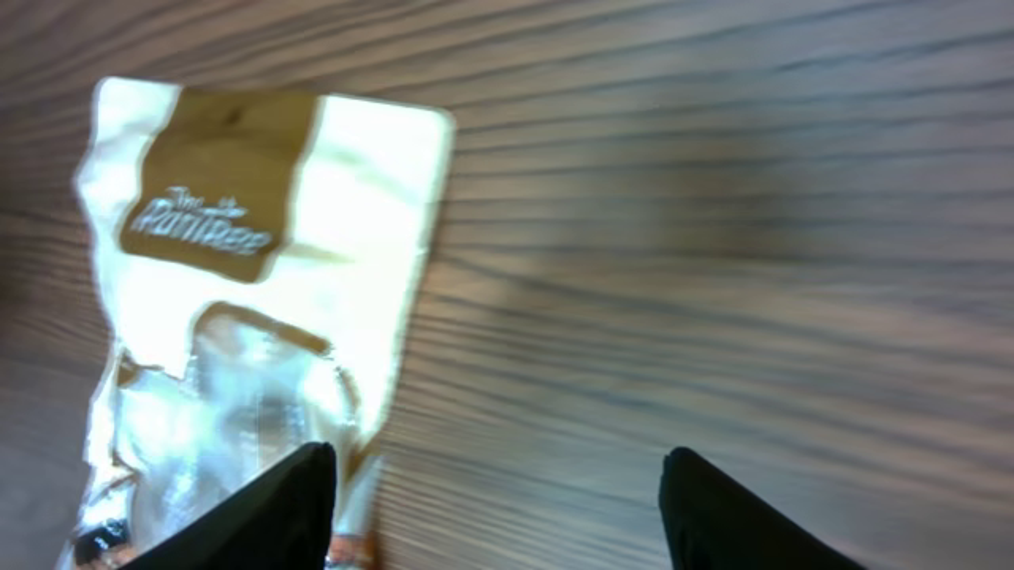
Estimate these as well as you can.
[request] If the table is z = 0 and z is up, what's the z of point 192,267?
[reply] 28 mm
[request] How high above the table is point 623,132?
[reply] 0 mm
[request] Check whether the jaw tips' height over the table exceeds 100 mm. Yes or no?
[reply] no
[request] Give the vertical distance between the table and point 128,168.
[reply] 18 mm
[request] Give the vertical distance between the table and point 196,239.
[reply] 26 mm
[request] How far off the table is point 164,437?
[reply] 19 mm
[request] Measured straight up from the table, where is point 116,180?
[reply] 19 mm
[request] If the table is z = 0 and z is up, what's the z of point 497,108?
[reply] 0 mm
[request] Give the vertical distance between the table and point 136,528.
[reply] 24 mm
